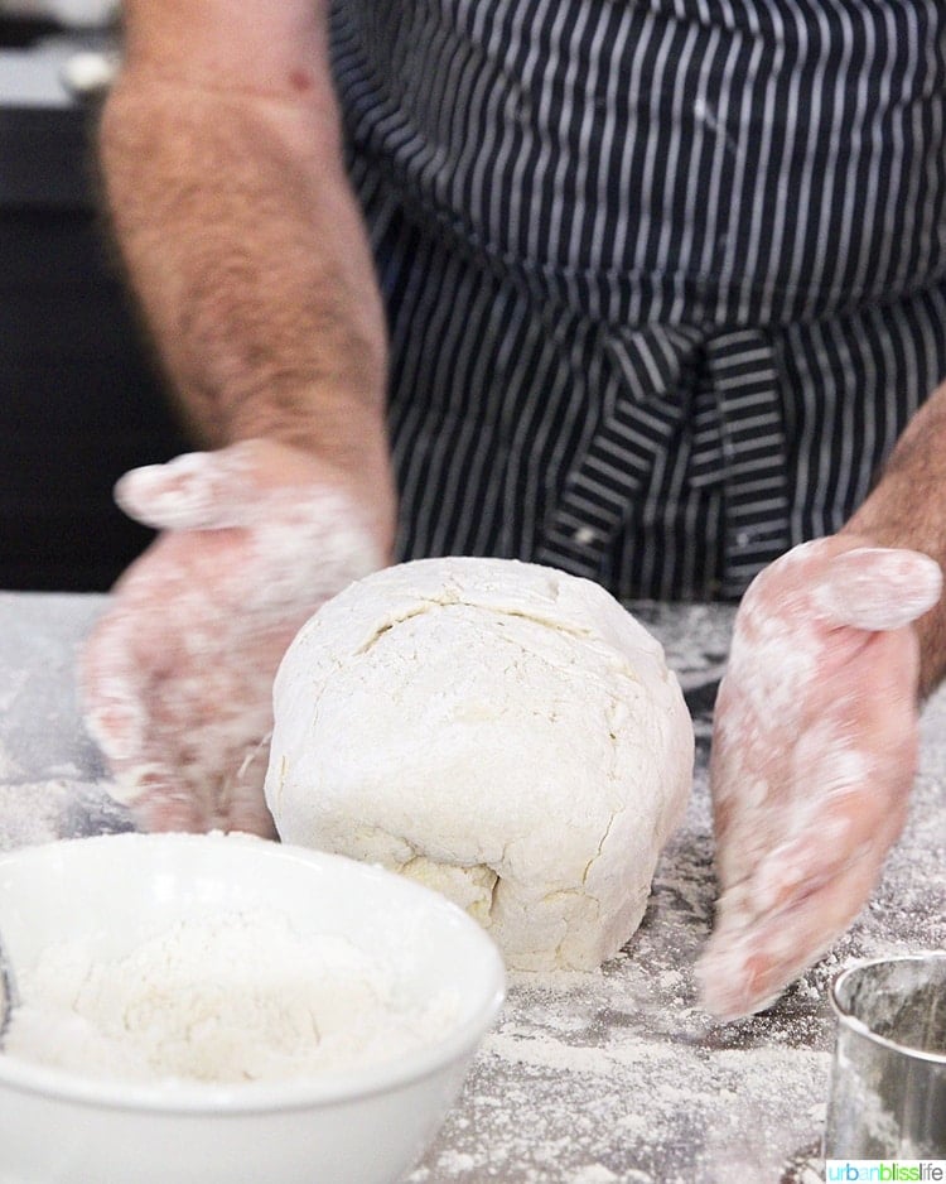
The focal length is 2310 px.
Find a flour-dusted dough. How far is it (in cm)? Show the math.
Pixel: (490, 747)
Opposite edges: (300, 634), (656, 853)
Size in pixels = √((656 − 300)² + (853 − 634)²) = 418 px
Physical size ≈ 18.5 cm
Distance from the camera = focal length × physical size ÷ size in pixels = 2310 × 18.5 ÷ 418 = 102.2 cm
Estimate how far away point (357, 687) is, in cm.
102.9
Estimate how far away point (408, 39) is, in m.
1.487
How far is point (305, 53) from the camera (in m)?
1.430
